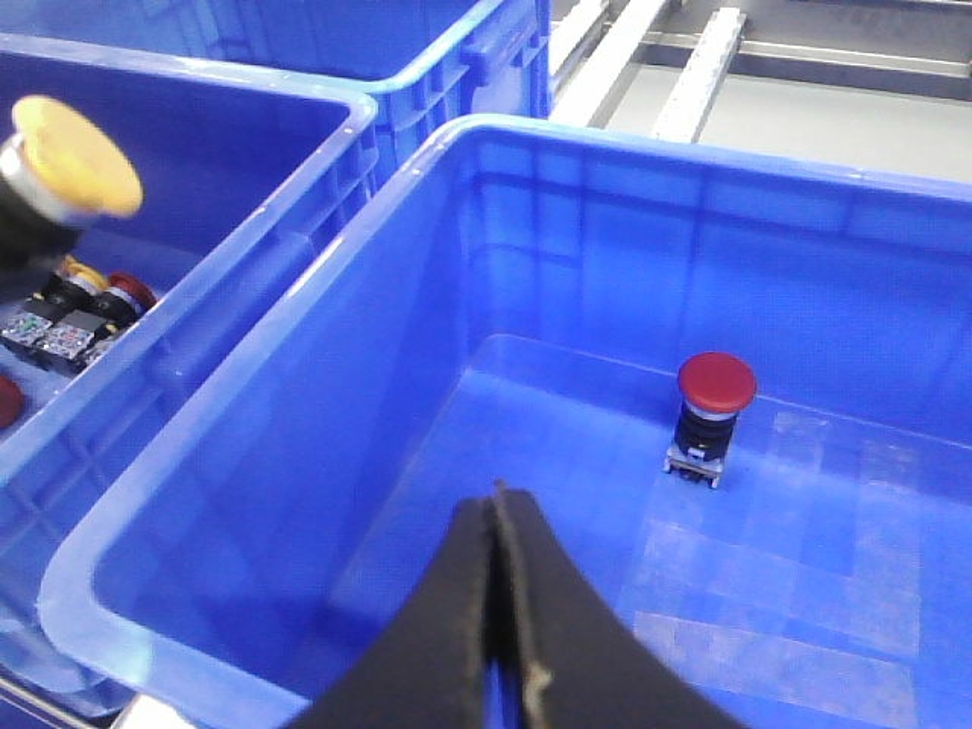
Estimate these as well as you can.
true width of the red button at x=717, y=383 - 3.7 cm
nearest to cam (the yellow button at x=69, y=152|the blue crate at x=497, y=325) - the yellow button
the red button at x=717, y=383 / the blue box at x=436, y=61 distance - 27.4 cm
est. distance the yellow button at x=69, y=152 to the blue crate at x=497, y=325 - 33.0 cm
